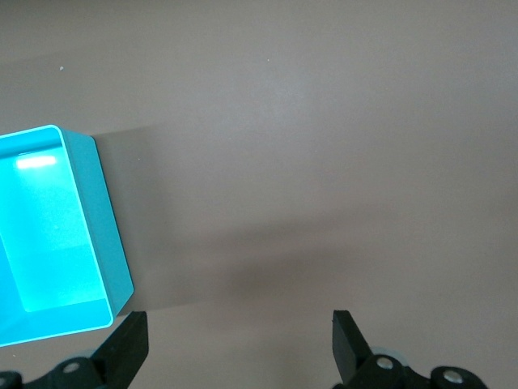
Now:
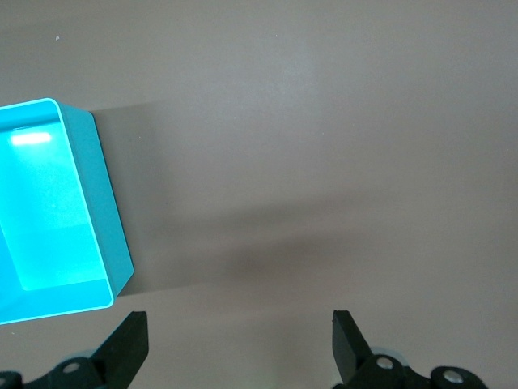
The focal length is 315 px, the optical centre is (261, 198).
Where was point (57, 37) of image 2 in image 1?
[62, 67]
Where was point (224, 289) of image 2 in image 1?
[223, 307]
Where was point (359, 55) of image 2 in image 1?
[348, 76]
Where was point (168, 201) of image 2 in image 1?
[167, 220]
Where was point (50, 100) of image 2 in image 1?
[53, 126]
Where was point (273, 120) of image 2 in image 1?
[268, 139]
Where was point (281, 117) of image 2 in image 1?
[275, 137]
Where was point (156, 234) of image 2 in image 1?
[156, 253]
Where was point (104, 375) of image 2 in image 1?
on the gripper
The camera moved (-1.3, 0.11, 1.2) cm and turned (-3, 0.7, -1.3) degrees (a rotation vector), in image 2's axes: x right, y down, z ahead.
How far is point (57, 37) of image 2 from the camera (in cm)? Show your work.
Match in image 1: (62, 67)
Lens distortion: small
Corrected for the turn = (62, 67) rotated by (3, -0.7, 1.3) degrees = (55, 41)
Parallax in y = 41 - 37 = 4 px, too small to triangulate
Depth ~ 50.5 cm
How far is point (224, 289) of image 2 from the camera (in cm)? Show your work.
Match in image 1: (223, 307)
Lens distortion: small
Corrected for the turn = (223, 307) rotated by (3, -0.7, 1.3) degrees = (218, 288)
Parallax in x = 218 - 224 = -6 px, too small to triangulate
Depth ~ 58.9 cm
